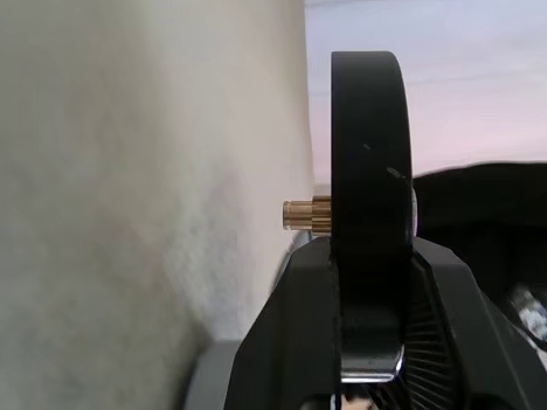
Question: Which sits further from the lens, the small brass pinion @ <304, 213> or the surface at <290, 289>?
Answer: It would be the small brass pinion @ <304, 213>.

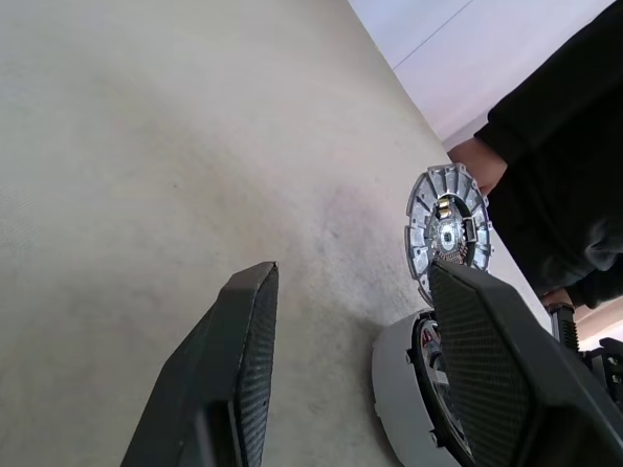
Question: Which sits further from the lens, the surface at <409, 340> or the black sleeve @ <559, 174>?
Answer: It would be the black sleeve @ <559, 174>.

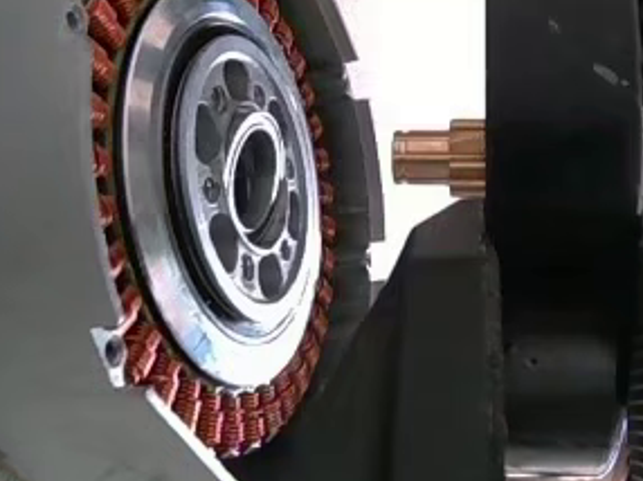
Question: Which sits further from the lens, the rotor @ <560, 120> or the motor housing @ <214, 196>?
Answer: It would be the motor housing.

